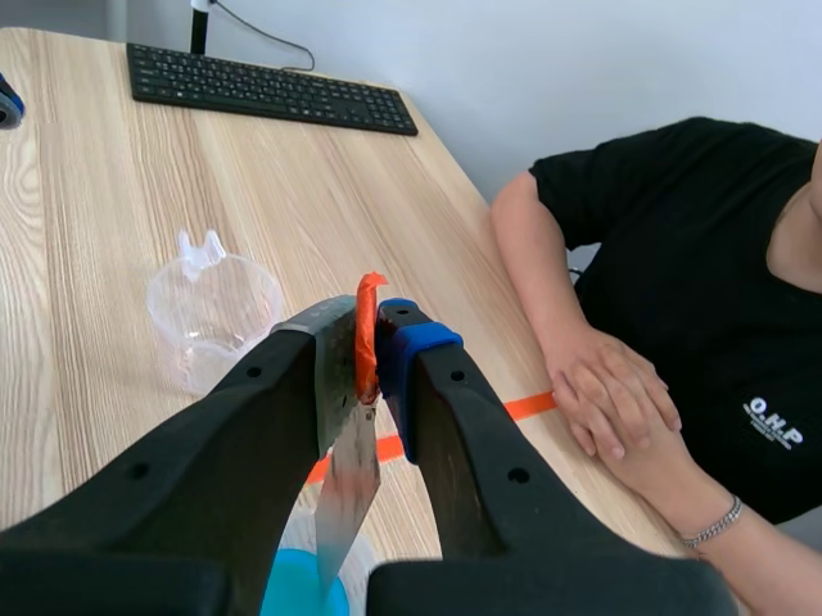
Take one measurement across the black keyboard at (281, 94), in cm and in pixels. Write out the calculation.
True size ≈ 41.1 cm
Edges: (130, 71), (409, 114)
Apparent size = √((409 − 130)² + (114 − 71)²) = 282 px
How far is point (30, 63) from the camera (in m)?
0.594
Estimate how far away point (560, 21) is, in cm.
77.4
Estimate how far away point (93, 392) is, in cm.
37.6
